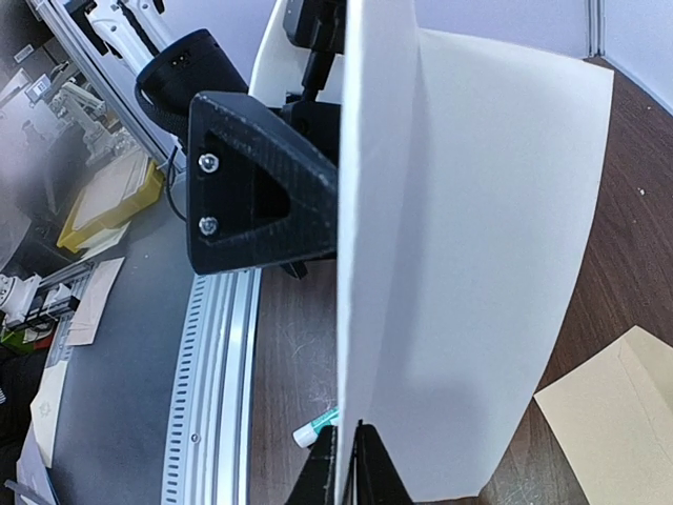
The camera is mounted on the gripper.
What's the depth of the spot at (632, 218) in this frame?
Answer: 327 mm
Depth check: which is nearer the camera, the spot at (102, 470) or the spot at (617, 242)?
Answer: the spot at (617, 242)
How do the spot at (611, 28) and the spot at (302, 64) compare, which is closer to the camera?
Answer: the spot at (302, 64)
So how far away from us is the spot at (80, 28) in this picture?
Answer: 224 mm
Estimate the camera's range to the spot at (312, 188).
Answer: 79 mm
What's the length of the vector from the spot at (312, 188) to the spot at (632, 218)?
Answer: 432 mm
